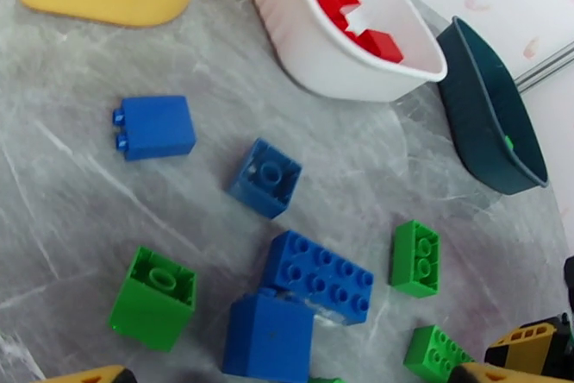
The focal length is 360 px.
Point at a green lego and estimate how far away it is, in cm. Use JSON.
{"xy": [416, 242], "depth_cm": 25.2}
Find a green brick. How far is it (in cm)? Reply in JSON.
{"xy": [152, 311], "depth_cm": 13.7}
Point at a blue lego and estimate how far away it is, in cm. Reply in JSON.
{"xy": [155, 124], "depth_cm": 17.6}
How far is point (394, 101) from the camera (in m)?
0.336
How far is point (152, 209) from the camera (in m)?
0.177
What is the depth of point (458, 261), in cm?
30.6
